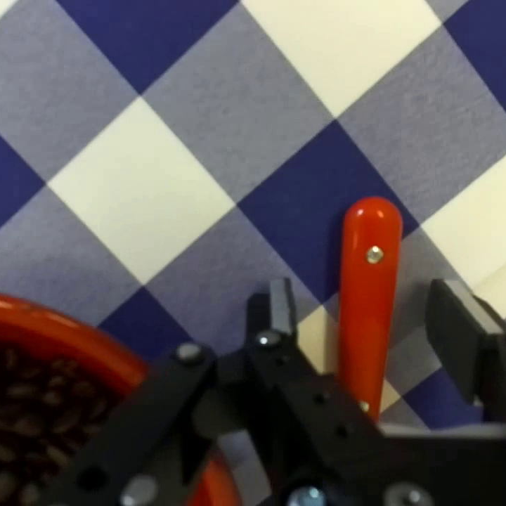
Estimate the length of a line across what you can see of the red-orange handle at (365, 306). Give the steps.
Physical span ≈ 1.7 cm
Edge pixels: (339, 304), (392, 310)
Span in the image = √((392 - 339)² + (310 - 304)²) = 53 px
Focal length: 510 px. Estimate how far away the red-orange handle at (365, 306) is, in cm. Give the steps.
Distance from the camera = focal length × physical span / span in the image = 510 × 1.7 / 53 = 16.4 cm
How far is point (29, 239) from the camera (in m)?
0.17
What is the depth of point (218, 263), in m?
0.17
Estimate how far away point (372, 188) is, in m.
0.17
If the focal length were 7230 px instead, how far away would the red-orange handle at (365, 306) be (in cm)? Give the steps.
Distance from the camera = focal length × physical span / span in the image = 7230 × 1.7 / 53 = 231.9 cm
